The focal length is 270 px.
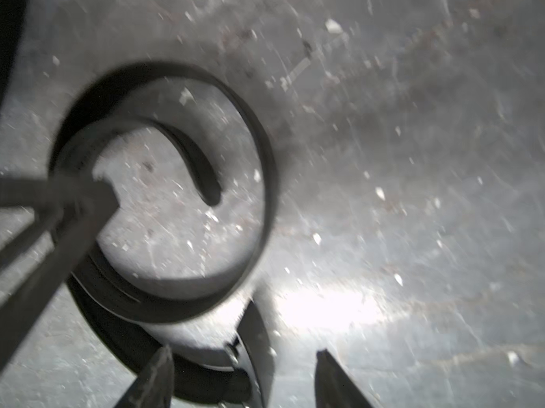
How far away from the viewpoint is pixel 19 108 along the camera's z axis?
0.236 meters

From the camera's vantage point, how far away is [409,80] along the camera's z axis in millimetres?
174

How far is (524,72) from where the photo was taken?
16.3cm

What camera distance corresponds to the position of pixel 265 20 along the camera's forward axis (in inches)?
7.28

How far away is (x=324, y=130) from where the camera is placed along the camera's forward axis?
0.187 m

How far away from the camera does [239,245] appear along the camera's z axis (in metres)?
0.209

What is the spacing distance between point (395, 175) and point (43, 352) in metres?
0.389

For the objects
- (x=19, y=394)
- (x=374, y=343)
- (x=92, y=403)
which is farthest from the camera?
(x=19, y=394)

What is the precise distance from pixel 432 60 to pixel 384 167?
6.3 cm

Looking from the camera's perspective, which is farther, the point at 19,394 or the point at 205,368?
the point at 19,394

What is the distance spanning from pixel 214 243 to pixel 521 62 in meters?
0.218

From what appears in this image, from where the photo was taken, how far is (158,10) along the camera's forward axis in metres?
0.198

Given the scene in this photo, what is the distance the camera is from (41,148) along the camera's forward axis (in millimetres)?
236

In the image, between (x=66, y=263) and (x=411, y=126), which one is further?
(x=411, y=126)

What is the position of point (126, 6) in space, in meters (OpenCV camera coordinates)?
(-0.115, -0.146, 0.203)

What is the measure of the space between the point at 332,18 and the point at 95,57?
19.0 cm

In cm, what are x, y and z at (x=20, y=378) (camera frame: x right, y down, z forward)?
(-30.1, 19.5, 28.5)

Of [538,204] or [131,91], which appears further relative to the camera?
[131,91]

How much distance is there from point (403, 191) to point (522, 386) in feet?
0.459

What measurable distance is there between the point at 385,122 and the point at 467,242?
0.088 meters

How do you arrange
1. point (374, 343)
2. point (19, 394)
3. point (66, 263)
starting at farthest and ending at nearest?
point (19, 394)
point (374, 343)
point (66, 263)

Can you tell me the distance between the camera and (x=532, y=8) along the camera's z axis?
0.522 ft

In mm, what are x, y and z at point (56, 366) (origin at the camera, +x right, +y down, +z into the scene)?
(-240, 168, 269)
